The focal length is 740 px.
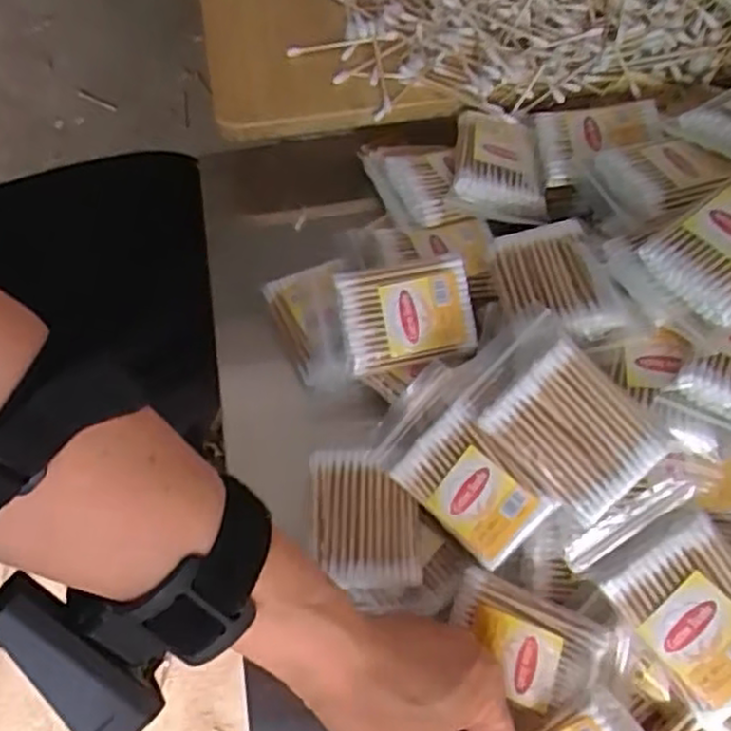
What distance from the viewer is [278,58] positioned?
48.4 cm

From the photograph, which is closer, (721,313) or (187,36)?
(721,313)

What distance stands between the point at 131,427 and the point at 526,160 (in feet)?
1.01

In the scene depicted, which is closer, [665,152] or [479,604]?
[479,604]

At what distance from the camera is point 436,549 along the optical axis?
39.0 centimetres

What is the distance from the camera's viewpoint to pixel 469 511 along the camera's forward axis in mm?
364

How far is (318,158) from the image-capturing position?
521mm

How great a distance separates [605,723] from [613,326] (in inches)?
7.13

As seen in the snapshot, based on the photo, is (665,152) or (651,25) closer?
(665,152)

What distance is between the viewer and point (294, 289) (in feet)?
1.48

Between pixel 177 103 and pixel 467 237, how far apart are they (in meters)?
0.74

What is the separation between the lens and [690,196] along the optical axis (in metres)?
0.39

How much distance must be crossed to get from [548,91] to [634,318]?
0.18m

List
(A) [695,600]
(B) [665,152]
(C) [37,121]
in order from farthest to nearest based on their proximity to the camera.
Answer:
1. (C) [37,121]
2. (B) [665,152]
3. (A) [695,600]

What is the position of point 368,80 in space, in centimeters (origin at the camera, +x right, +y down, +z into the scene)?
(0.2, -18.1, 46.9)

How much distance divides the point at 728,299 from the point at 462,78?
22.4 centimetres

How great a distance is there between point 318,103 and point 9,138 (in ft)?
2.71

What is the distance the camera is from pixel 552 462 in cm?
34.8

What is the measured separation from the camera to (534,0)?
0.46 metres

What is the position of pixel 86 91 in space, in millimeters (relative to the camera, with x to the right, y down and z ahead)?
(-403, -396, 1067)

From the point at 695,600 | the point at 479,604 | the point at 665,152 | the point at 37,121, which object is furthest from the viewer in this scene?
the point at 37,121

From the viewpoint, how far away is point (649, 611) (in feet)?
1.06

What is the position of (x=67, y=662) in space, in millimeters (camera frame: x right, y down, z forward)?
(-105, 105, 261)
